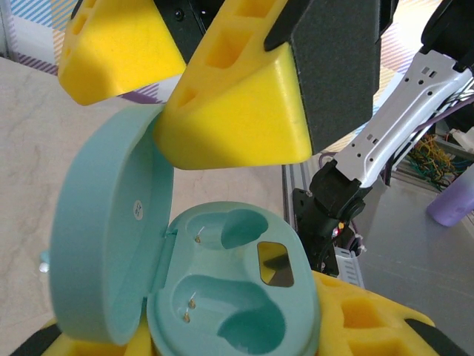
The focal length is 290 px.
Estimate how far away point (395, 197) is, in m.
0.74
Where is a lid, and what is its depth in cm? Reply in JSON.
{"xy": [101, 235], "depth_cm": 4.7}
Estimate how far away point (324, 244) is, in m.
0.51
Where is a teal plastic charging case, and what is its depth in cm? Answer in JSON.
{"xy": [138, 252], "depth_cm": 7.3}
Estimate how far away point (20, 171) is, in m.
0.45
